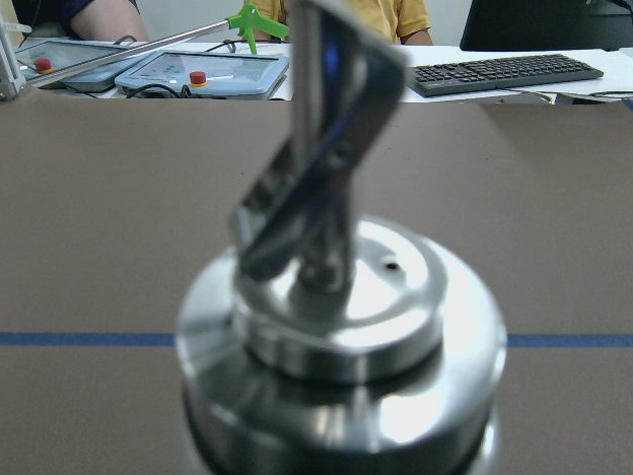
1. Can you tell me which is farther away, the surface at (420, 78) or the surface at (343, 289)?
My answer is the surface at (420, 78).
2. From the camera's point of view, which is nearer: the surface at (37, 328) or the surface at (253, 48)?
Looks like the surface at (37, 328).
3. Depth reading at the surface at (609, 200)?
16.6 inches, roughly.
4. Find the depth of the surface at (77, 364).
About 10.5 inches.
